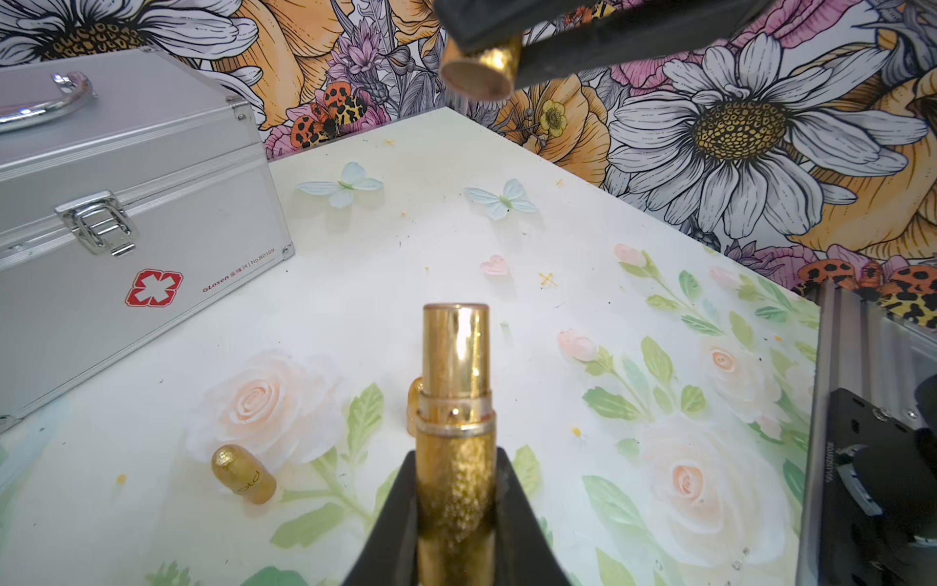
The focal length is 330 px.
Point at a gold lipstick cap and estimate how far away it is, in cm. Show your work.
Location: (478, 66)
Endpoints: (439, 70), (518, 67)
Apparent span = sqrt((518 - 439)^2 + (70 - 67)^2) = 79 px
Physical span ≈ 2.0 cm
Depth = focal length * physical span / apparent span = 330 * 2.0 / 79 = 8.4 cm
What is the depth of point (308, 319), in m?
0.338
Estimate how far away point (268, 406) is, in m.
0.278
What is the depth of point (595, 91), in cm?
57.5
